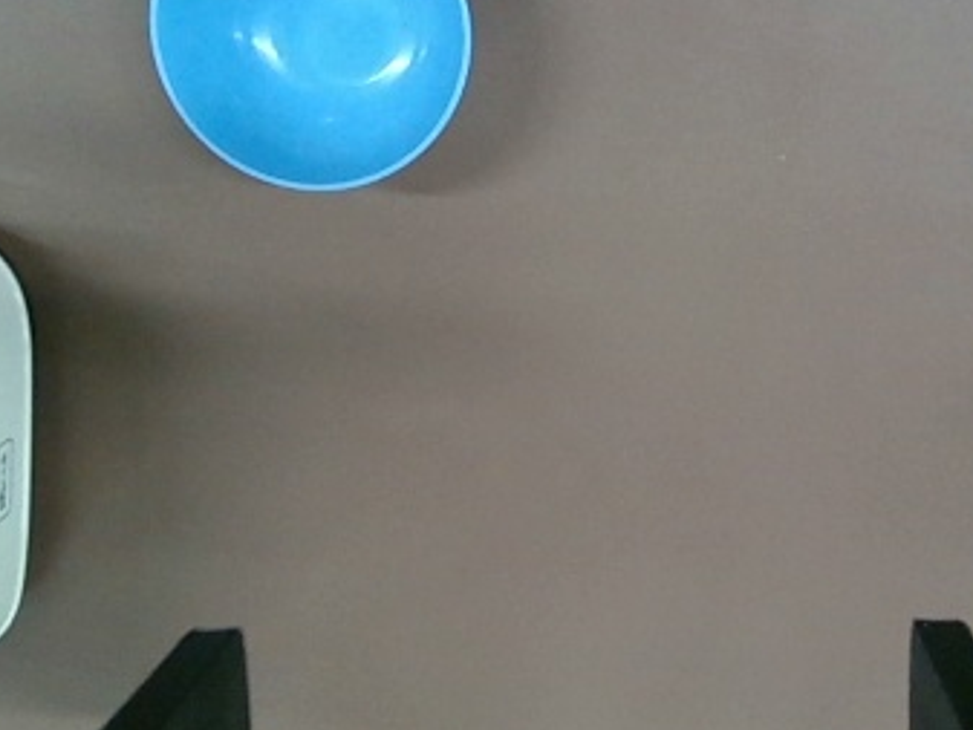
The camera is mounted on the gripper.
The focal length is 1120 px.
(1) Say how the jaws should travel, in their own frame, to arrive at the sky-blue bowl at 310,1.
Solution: 5.8 in to the left; 5.2 in up; 14.1 in forward
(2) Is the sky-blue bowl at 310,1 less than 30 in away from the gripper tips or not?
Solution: yes
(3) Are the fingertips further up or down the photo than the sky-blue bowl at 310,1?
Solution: down
